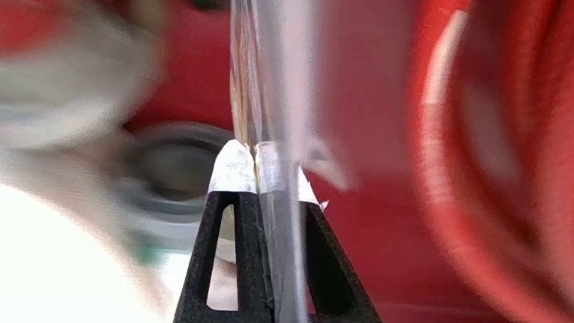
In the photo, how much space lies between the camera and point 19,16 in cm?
20.3

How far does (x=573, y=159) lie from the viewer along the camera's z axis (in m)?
0.20

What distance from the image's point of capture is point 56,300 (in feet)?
1.20

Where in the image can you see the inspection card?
[269,61]

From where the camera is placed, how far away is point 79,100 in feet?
0.78

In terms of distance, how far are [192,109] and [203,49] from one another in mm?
48

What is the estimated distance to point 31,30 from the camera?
0.21m

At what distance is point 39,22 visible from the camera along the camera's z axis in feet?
0.68

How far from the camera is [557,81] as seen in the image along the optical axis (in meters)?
0.19

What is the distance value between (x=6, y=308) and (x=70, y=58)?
0.871 feet

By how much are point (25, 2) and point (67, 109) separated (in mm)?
59

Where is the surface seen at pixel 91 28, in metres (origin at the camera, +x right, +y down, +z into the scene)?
(-0.095, -0.065, 0.225)

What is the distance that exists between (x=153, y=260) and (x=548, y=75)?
268mm

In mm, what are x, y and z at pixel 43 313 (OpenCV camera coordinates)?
(-207, 129, 380)

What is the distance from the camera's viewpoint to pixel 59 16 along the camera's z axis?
210mm
